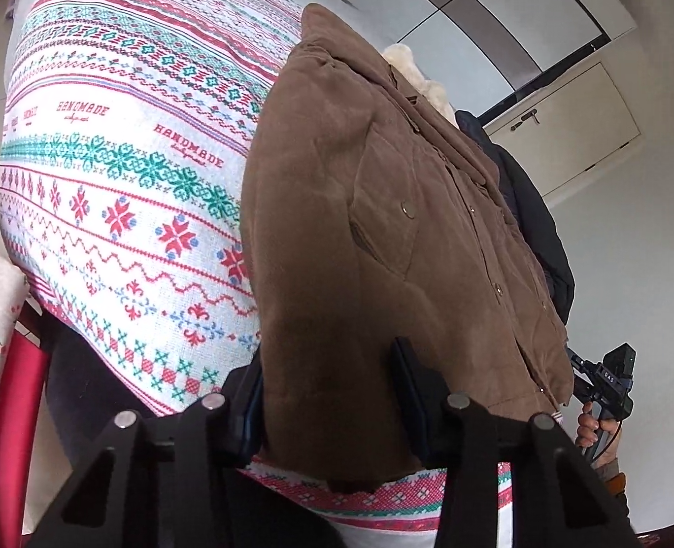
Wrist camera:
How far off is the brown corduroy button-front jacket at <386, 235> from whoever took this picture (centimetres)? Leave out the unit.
16.9
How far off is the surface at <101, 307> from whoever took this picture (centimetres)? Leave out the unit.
9.3
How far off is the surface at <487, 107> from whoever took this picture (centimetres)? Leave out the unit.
190.2
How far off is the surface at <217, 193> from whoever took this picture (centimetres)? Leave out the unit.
12.6
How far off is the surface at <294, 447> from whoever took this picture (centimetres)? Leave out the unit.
8.4
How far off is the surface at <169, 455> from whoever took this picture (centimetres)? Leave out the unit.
6.2
